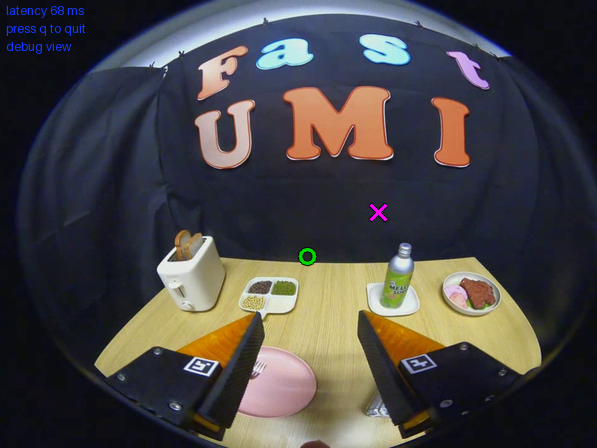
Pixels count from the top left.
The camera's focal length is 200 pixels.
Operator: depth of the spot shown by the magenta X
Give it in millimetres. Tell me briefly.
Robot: 674 millimeters or so.
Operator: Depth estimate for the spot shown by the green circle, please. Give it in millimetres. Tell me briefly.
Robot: 823 millimeters, roughly.
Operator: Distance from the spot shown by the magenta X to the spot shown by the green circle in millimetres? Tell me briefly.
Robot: 348 millimeters or so.
